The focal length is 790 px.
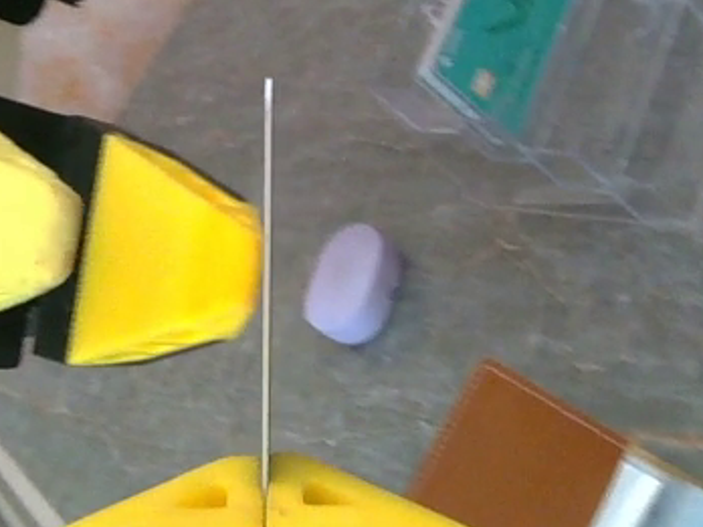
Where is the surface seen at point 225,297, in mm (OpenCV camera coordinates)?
(-26, 7, 160)

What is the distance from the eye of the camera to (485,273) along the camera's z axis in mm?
377

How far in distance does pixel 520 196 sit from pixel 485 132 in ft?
0.20

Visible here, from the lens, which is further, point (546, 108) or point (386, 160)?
point (386, 160)

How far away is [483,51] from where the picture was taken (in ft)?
1.07

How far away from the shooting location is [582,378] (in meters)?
0.33

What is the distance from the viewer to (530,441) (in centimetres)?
28.9

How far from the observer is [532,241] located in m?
0.37

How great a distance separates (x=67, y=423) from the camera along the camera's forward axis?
0.52 metres

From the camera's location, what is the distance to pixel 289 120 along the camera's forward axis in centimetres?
53.1

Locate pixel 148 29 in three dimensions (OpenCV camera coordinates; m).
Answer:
(-0.211, -0.244, 0.789)

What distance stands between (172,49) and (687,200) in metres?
0.50

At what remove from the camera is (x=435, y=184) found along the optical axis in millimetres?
423

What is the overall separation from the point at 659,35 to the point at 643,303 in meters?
0.14

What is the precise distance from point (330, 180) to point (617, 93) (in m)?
0.17

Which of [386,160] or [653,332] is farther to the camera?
[386,160]

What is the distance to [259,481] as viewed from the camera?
0.08 meters

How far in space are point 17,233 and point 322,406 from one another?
0.29 meters

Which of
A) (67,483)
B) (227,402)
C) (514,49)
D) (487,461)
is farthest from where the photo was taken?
(67,483)

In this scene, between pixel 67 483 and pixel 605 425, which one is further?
pixel 67 483

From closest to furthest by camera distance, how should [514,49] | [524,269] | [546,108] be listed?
[514,49], [524,269], [546,108]

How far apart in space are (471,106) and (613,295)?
3.80 inches

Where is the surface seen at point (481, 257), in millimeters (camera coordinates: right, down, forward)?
(61, -4, 383)
